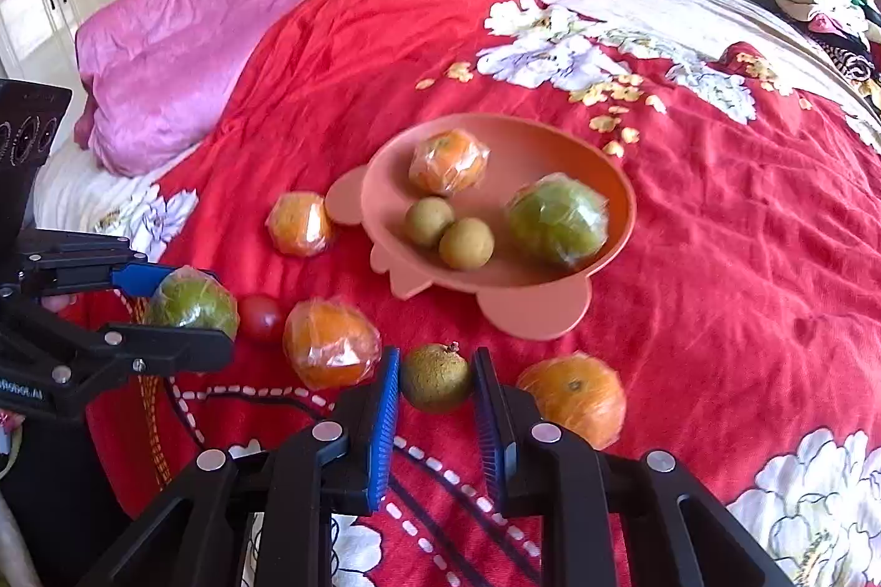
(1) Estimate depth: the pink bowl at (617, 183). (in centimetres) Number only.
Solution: 18.9
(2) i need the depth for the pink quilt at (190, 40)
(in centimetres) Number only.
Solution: 33.6
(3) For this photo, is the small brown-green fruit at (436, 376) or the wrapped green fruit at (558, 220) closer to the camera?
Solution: small brown-green fruit
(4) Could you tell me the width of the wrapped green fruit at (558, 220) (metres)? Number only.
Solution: 0.047
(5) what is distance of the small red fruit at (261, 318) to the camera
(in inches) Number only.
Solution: 7.0
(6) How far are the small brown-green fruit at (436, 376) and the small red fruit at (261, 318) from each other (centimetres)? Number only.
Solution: 11.1
